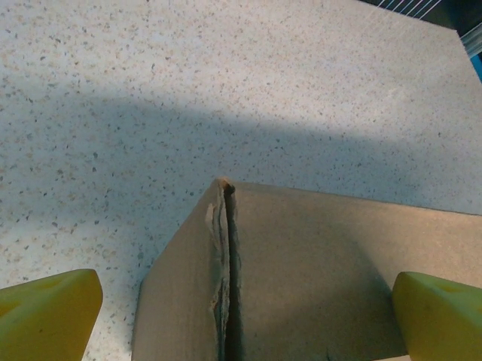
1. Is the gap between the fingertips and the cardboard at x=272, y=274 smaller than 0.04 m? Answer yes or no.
yes
